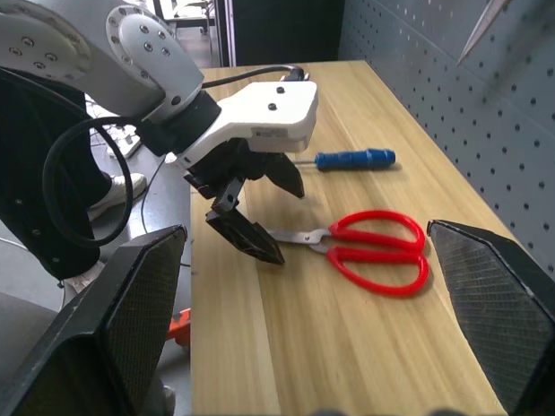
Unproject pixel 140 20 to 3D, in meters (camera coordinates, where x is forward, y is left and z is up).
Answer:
(0.205, 0.081, 0.111)

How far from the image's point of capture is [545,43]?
10.44 inches

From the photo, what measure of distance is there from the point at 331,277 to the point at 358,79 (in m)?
0.395

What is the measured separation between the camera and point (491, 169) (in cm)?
33.6

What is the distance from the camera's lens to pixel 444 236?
0.099 metres

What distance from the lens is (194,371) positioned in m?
0.234

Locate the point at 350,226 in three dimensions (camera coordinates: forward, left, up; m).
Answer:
(0.328, -0.067, -0.017)

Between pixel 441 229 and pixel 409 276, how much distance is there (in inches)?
7.98

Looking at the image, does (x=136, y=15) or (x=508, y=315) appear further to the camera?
(x=136, y=15)

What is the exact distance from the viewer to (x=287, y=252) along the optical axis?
0.306 metres

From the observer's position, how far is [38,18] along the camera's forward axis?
0.175 meters

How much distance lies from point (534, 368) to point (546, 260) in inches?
11.18

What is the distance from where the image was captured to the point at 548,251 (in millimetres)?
284

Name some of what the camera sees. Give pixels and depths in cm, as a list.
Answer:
- scissors (370, 250): 29.9 cm

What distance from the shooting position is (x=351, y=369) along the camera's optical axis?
23.8 cm

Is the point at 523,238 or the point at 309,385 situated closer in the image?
the point at 309,385

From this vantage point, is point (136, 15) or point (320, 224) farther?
point (320, 224)

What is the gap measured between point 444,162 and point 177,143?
0.301 m
